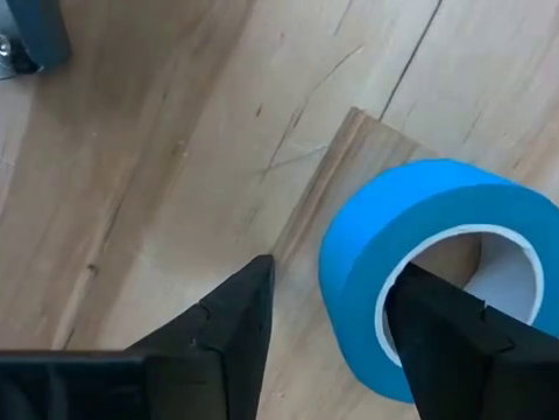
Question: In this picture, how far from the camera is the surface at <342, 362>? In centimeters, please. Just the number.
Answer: 13.1

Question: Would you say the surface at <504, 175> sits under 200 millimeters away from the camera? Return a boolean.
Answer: True

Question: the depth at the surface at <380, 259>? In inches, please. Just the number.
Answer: 3.2

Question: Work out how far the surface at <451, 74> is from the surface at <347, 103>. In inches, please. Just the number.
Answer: 1.2

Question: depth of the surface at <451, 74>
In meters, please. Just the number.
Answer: 0.106

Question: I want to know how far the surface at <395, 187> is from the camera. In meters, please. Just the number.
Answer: 0.088

